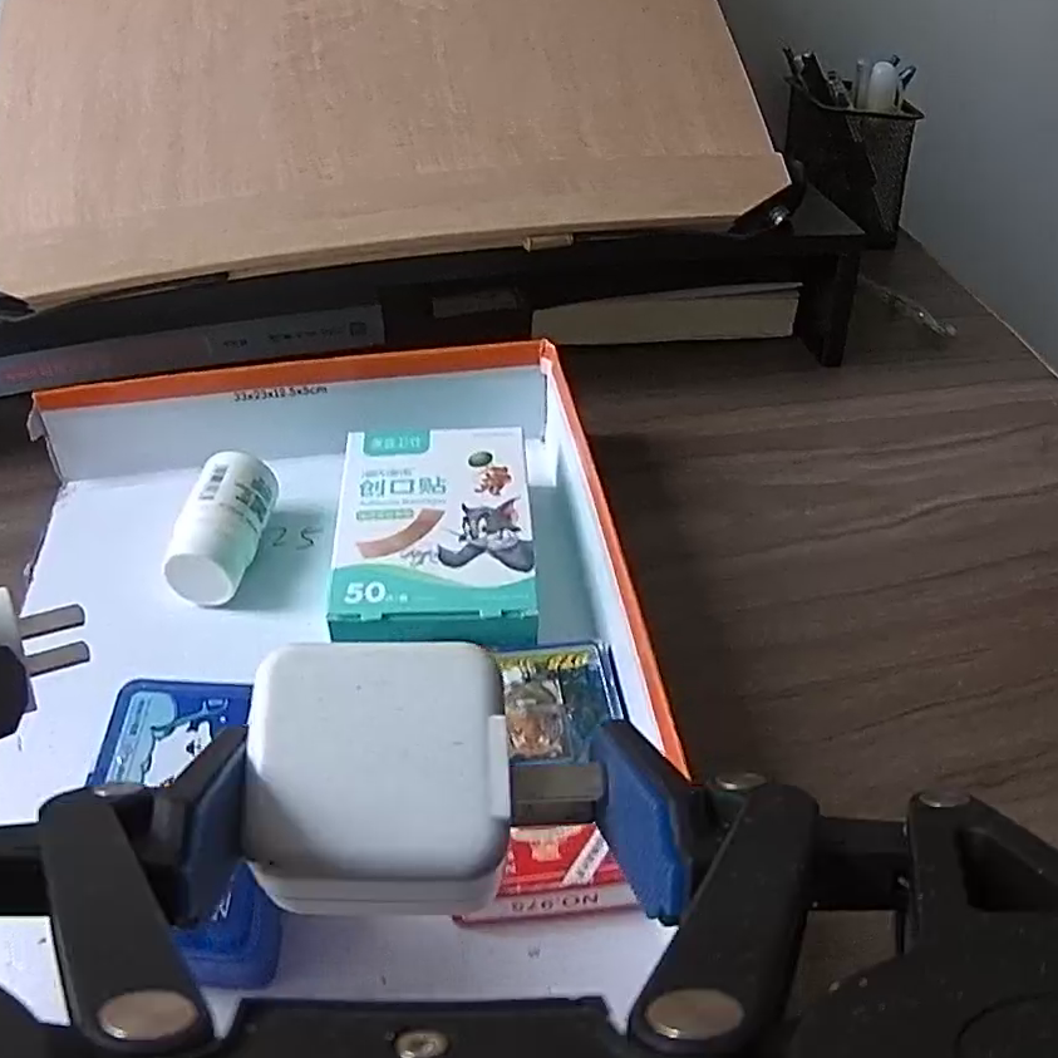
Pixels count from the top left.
If you stretched a string from the white charger near (373, 790) straight to the blue packet near (166, 733), how long would it be? approx. 0.160 m
Edge to edge, how wide is the white charger? approx. 0.036 m
